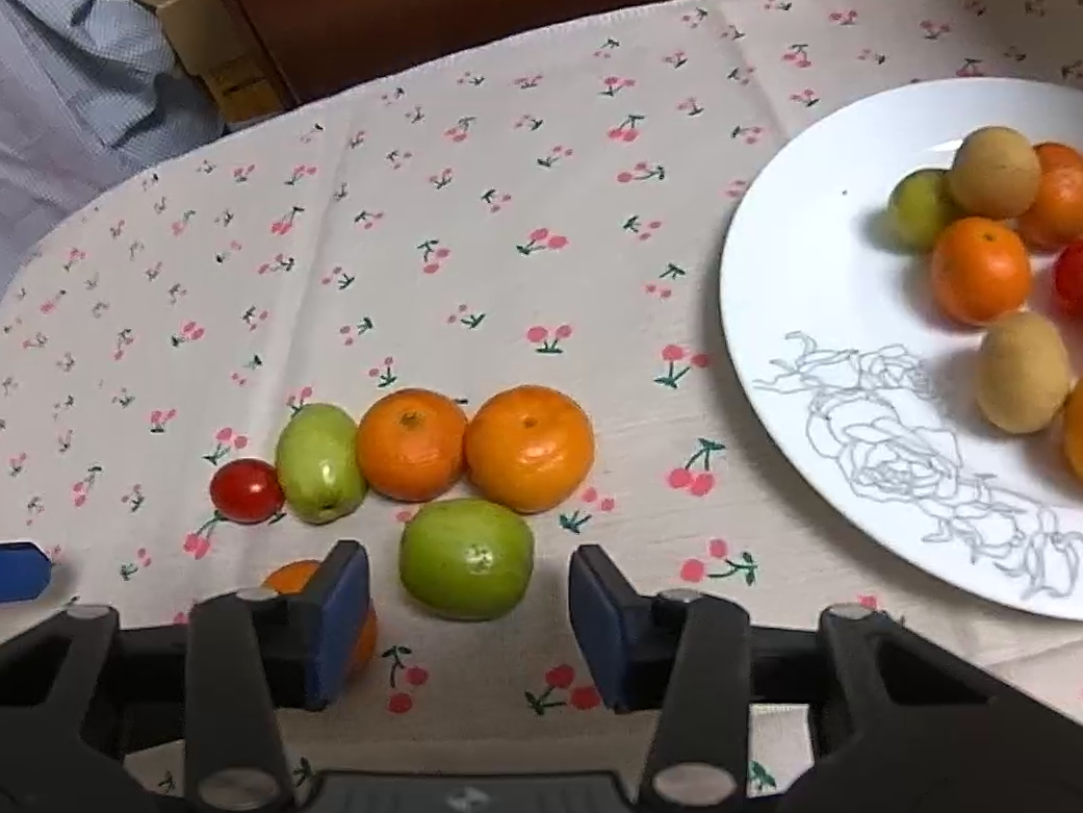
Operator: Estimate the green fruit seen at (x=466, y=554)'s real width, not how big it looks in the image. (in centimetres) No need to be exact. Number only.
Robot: 3
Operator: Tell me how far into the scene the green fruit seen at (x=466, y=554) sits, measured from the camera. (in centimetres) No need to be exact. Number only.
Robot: 17
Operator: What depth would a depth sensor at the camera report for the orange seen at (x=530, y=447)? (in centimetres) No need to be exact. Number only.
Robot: 19
